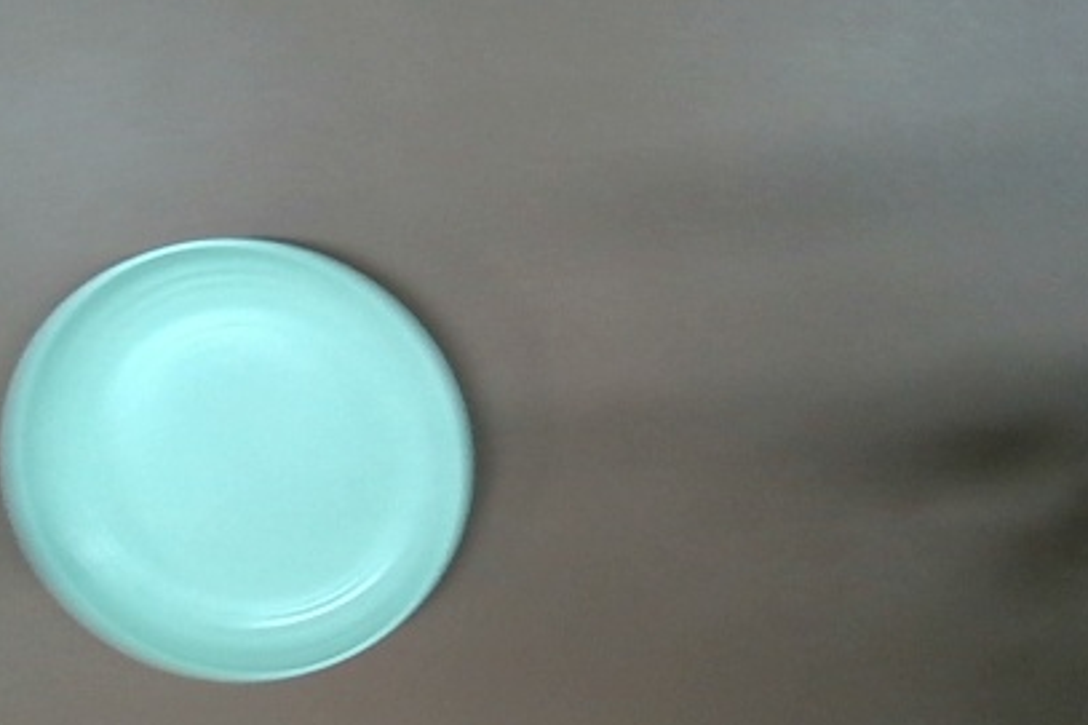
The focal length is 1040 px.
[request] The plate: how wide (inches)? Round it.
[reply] 8 in
